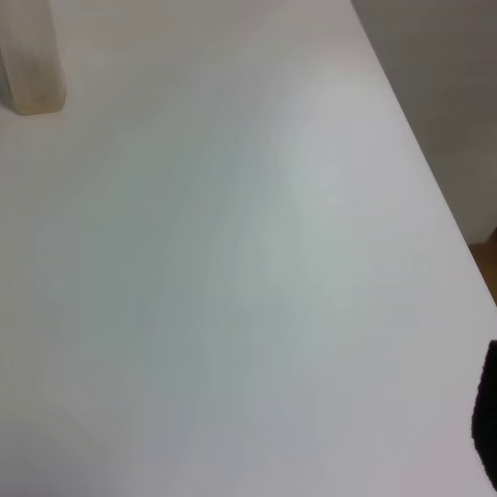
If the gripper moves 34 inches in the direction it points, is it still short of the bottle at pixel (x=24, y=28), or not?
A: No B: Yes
A
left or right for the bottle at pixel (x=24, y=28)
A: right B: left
B
